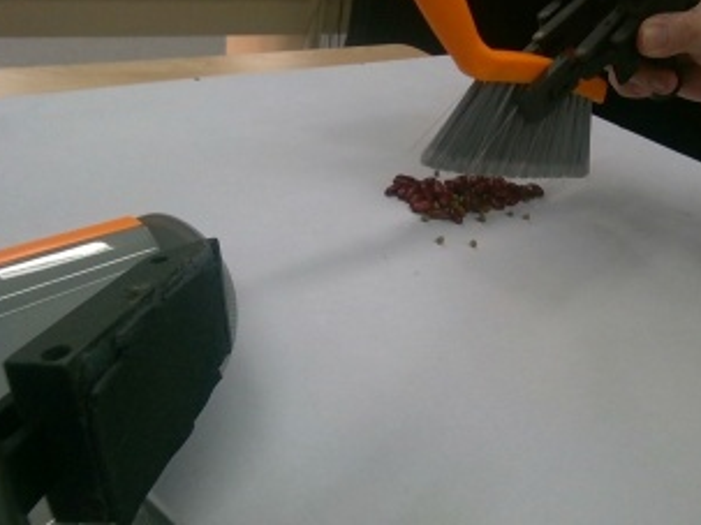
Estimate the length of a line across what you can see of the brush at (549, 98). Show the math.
True size ~ 11.6 cm
Endpoints: (549, 3), (549, 176)
Size in pixels = 176 - 3 = 173 px
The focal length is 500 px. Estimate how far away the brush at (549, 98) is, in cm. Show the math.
Depth = focal length * true size / size in pixels = 500 * 11.6 / 173 = 33.5 cm
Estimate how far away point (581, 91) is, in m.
0.331
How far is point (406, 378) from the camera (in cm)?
21.8
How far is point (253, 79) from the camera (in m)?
0.457
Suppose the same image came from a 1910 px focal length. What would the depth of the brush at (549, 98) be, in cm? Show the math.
Depth = focal length * true size / size in pixels = 1910 * 11.6 / 173 = 128.1 cm
